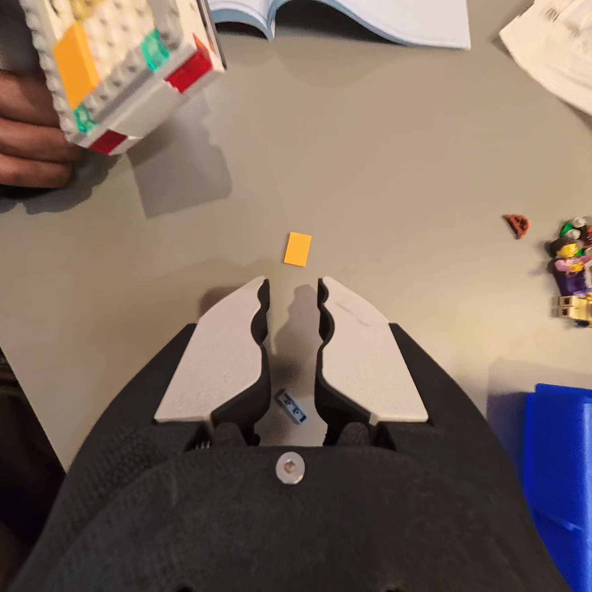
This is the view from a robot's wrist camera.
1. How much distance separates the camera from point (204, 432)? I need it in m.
Roughly 0.063 m.
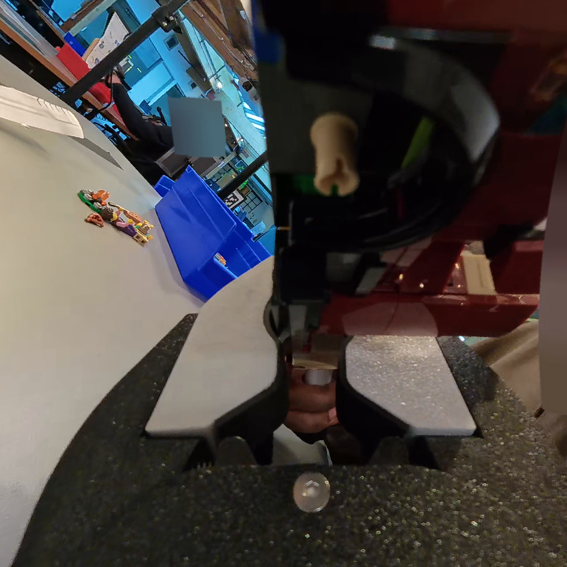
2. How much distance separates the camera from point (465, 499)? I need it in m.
Roughly 0.046 m.
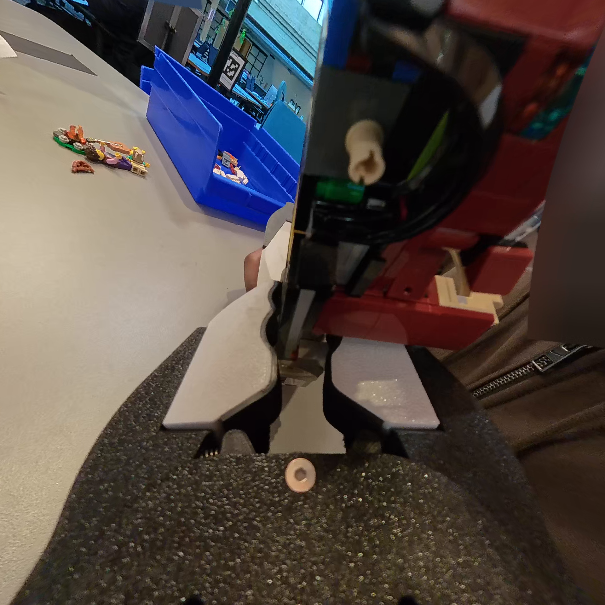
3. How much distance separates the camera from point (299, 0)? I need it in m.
Roughly 3.847 m.
